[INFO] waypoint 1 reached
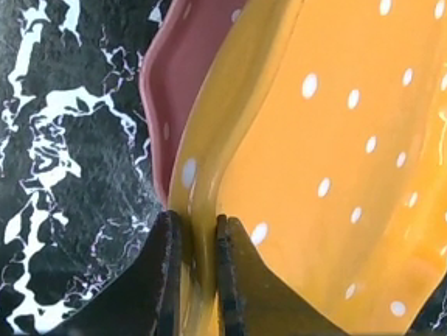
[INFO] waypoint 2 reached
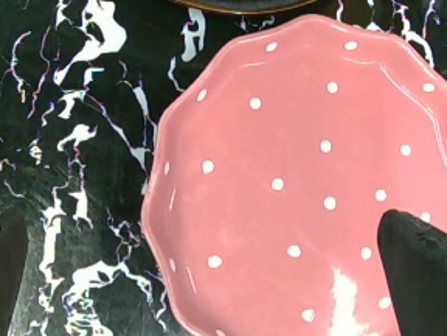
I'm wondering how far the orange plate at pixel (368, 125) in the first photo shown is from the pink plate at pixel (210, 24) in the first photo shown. That's roughly 7.6cm.
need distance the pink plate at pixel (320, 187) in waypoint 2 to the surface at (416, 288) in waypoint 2 They're about 20.3cm apart.
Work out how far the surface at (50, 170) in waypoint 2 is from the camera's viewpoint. The surface at (50, 170) in waypoint 2 sits about 33.1cm away.
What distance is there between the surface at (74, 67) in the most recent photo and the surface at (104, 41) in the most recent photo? ~2.3cm
